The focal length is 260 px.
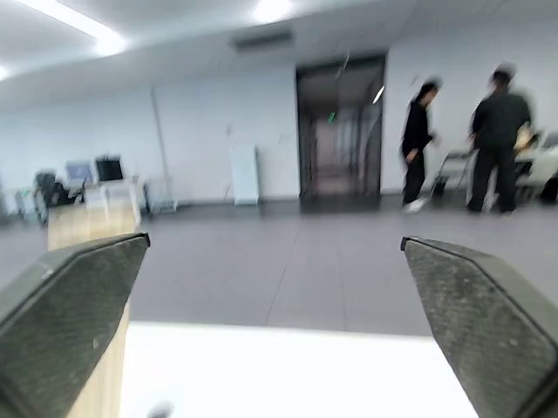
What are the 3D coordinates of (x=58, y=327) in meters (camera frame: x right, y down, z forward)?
(-0.048, 0.023, 0.057)

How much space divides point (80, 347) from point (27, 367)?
0.01m

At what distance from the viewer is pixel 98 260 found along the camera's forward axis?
0.07 metres

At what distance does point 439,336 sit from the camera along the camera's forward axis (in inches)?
3.02

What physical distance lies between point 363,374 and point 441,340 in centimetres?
27.9

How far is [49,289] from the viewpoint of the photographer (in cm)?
5.5

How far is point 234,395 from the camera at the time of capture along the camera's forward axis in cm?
29.9

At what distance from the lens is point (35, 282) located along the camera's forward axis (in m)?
0.06

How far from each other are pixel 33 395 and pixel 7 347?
0.01m

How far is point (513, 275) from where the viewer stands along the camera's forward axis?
6.0 cm

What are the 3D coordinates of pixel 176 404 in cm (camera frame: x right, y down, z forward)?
(-11.3, 20.1, 29.4)

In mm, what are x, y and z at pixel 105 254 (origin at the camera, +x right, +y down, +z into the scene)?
(-48, 9, 74)

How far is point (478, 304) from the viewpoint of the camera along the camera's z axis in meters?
0.06

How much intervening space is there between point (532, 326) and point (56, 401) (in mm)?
97

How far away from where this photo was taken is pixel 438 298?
0.08 m

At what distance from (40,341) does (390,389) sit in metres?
0.33

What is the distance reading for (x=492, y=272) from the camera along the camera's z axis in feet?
0.20
